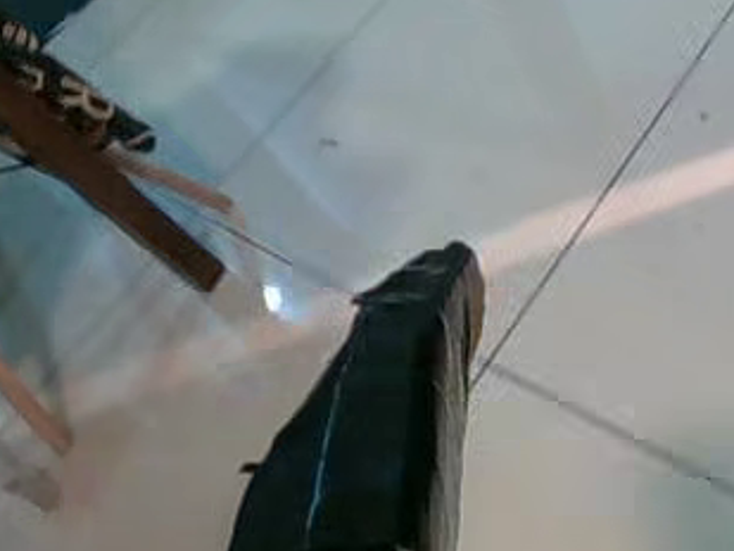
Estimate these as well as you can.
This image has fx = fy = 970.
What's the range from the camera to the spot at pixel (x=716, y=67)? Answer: I'd say 102.8 cm.
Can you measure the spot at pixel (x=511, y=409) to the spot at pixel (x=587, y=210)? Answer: It comes to 23.3 cm.
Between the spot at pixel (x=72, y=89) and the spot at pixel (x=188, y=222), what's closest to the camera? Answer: It looks like the spot at pixel (x=72, y=89) is nearer.
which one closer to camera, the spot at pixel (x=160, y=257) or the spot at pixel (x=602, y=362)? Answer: the spot at pixel (x=602, y=362)
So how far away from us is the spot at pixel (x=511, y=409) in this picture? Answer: Depth: 94.1 cm.
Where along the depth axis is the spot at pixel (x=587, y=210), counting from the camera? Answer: About 101.8 cm from the camera.
